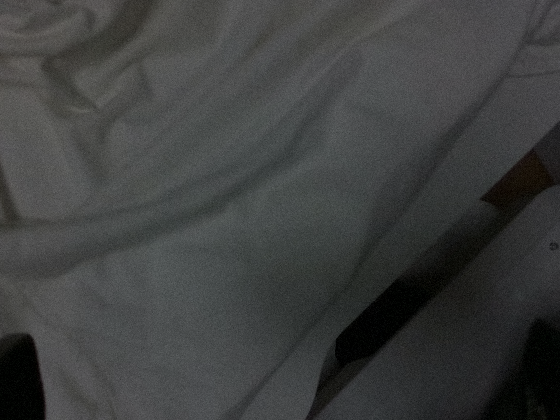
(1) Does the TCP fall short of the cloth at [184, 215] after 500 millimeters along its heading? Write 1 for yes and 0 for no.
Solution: 0
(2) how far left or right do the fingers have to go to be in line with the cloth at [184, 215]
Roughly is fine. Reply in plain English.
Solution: Just about 43 millimeters left.
